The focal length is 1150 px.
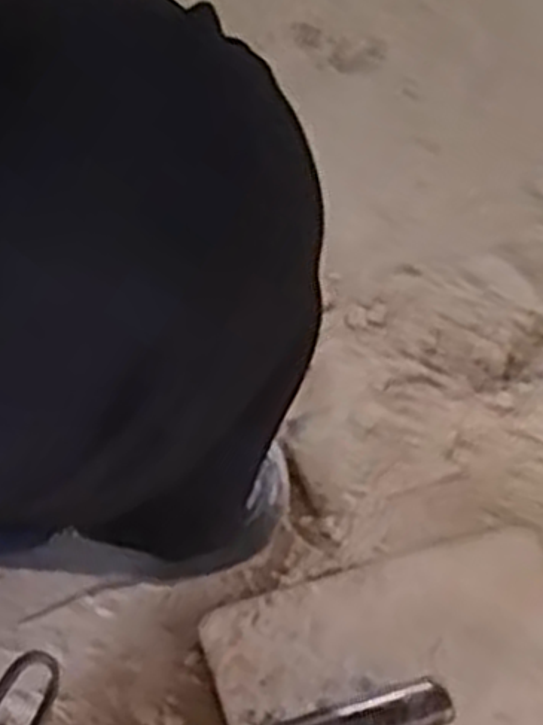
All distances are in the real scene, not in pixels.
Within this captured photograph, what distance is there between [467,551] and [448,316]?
0.477 feet

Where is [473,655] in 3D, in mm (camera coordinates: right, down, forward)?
(109, 160, 664)

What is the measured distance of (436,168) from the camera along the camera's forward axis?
2.629ft

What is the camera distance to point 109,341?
332mm

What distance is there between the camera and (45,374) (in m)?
0.33

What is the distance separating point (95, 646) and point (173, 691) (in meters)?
0.05

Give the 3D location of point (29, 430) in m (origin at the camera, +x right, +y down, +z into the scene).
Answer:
(-0.072, 0.020, 0.337)

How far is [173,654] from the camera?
2.122 feet

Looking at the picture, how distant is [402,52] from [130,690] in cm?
47.8

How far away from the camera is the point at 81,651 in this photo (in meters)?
0.65

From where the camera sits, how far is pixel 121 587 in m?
0.66

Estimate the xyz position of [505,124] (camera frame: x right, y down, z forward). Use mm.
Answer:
(157, -163, 807)

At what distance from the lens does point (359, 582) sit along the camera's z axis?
26.32 inches

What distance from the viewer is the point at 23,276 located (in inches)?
12.85

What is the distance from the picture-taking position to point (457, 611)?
67.3cm

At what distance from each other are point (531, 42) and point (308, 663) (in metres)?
0.46
